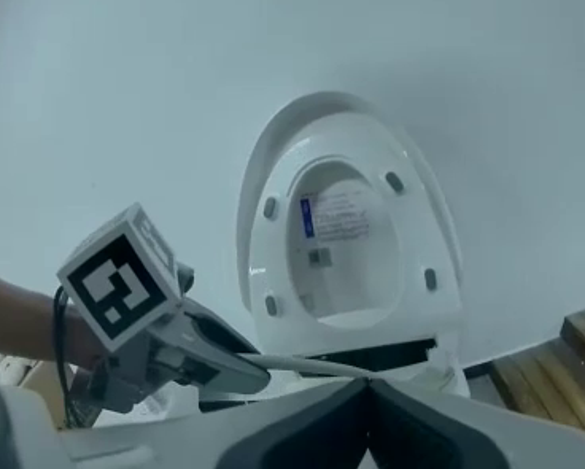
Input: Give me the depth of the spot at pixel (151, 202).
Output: 64.2 cm
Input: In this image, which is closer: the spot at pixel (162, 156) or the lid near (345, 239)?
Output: the lid near (345, 239)
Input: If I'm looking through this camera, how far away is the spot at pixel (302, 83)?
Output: 48.0 cm
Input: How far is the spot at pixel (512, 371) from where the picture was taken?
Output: 50.8 cm
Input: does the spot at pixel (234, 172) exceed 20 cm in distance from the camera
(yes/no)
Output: yes
